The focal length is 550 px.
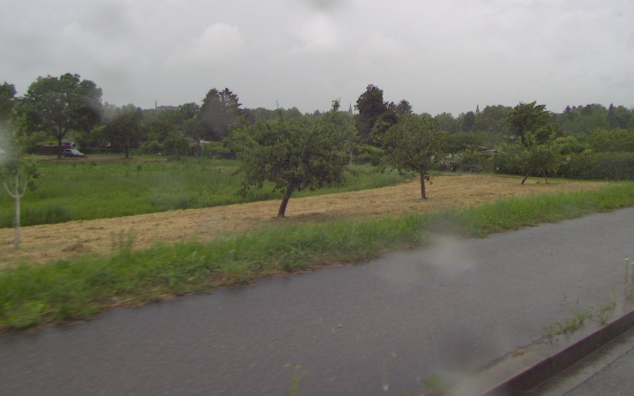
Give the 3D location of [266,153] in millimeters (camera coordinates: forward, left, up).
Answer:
(20712, 1938, 1610)

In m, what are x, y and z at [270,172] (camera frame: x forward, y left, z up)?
(20.29, 1.74, 0.91)

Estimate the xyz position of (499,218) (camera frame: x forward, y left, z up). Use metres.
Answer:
(8.48, -2.72, -0.29)

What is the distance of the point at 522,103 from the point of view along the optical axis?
51146 millimetres

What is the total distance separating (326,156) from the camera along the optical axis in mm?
19957

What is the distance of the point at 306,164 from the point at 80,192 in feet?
64.2

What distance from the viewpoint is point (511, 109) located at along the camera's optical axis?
51.6 metres

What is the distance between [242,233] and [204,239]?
5.78 ft

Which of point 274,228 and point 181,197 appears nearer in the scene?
point 274,228

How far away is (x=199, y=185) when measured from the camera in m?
38.2

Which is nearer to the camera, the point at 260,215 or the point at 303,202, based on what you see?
the point at 260,215

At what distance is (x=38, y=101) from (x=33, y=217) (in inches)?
2266

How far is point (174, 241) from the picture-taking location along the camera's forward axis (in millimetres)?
16594

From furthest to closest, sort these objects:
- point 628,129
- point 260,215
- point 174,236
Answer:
point 628,129, point 260,215, point 174,236

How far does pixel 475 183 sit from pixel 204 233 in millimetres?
26493

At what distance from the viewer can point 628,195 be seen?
11850mm

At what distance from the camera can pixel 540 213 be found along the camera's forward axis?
30.4ft

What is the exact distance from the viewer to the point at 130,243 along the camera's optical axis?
17.0 meters

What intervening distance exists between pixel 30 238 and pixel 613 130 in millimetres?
47233

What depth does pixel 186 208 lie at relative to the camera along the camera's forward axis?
100 feet

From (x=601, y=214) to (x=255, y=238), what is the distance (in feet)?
31.2

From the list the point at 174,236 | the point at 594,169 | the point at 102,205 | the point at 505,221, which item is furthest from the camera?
the point at 594,169

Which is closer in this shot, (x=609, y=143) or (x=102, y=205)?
(x=102, y=205)
